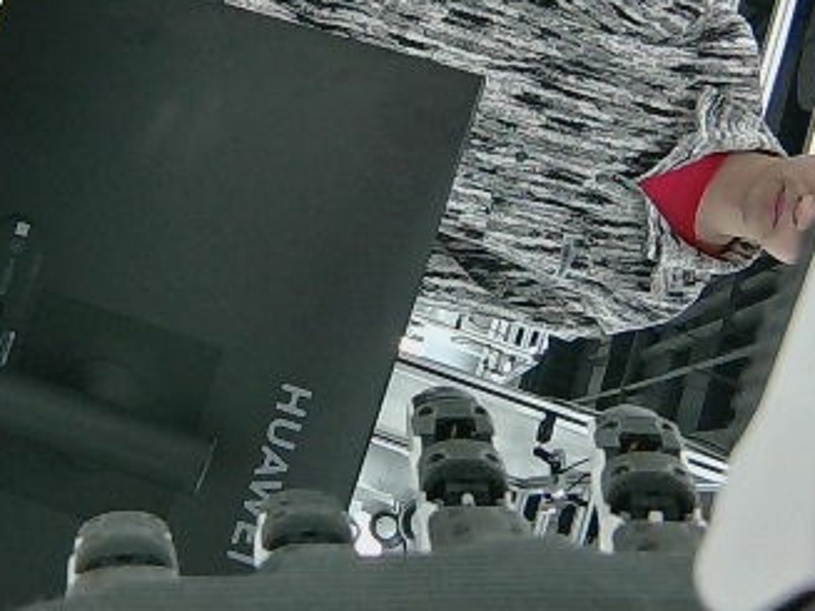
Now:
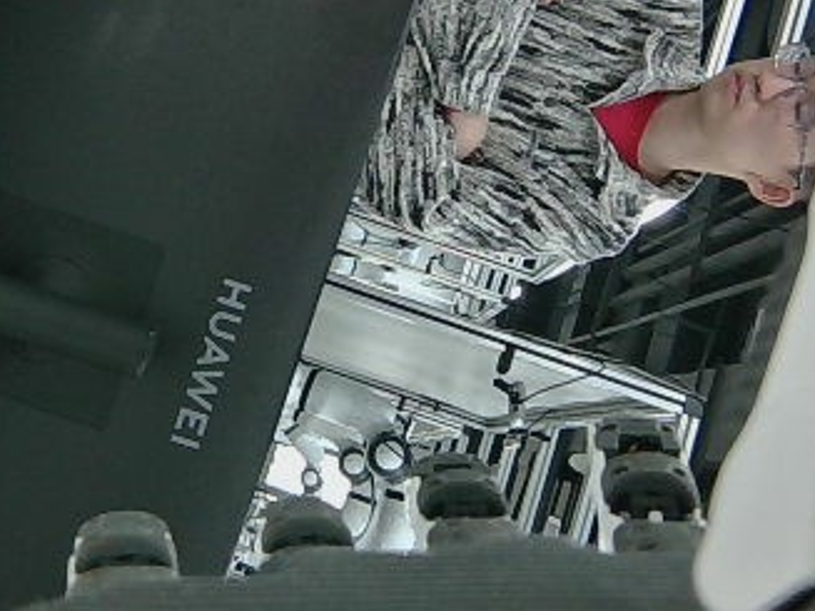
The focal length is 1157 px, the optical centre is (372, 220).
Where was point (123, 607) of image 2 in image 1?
on the gripper
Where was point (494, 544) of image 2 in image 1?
on the gripper
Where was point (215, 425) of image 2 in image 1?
hidden
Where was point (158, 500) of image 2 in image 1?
out of view
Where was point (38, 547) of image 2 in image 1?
out of view
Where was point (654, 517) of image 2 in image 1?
on the gripper
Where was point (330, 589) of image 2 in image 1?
on the gripper
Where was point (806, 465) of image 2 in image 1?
on the gripper
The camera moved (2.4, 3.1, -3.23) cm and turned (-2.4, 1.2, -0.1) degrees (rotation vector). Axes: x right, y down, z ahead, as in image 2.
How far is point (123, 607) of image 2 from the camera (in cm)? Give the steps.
Match in image 1: it moves with the camera, so can't triangulate
Estimated depth: about 11.1 cm
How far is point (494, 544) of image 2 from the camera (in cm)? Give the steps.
Match in image 1: it moves with the camera, so can't triangulate
Estimated depth: about 12.0 cm
